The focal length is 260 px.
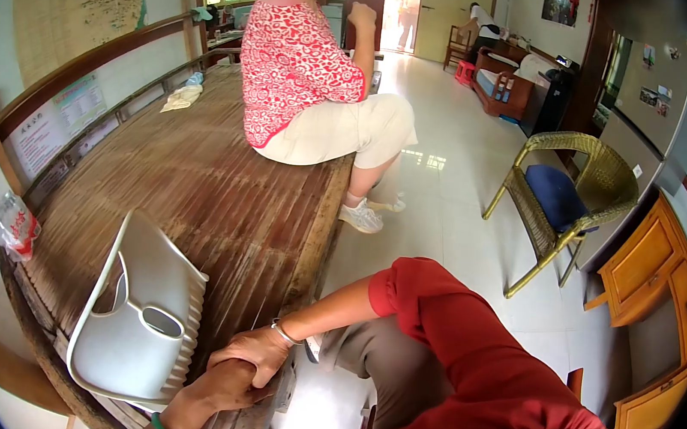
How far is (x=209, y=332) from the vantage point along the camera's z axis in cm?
42.6

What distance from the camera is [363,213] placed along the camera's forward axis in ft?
3.074

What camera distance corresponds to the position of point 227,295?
48.4 cm

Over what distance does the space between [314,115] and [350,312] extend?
0.507 metres

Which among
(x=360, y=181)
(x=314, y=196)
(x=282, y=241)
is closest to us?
(x=282, y=241)

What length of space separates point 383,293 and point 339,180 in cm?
46.7

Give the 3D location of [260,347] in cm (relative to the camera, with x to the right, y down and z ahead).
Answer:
(-11.7, 19.4, 33.1)

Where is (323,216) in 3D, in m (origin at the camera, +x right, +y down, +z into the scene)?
(-0.049, 0.004, 0.652)

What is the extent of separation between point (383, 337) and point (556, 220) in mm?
1001

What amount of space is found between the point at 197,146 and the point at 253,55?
45.3 cm

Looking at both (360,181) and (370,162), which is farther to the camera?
(360,181)

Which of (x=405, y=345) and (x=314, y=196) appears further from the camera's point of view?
(x=314, y=196)

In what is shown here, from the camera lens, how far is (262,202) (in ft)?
2.218

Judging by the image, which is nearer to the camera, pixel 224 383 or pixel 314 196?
pixel 224 383

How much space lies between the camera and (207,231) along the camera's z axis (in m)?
0.593

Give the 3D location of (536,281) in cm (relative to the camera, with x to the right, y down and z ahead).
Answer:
(104.9, 37.9, 111.2)

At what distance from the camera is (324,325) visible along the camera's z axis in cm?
34.7

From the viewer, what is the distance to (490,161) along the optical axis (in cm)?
203.6

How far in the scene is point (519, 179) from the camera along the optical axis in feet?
3.725

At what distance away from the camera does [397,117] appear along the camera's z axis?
623 mm

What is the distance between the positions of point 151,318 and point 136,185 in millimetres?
562

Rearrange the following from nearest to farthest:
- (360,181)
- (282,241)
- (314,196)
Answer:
(282,241)
(314,196)
(360,181)

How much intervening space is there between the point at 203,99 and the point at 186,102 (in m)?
0.096
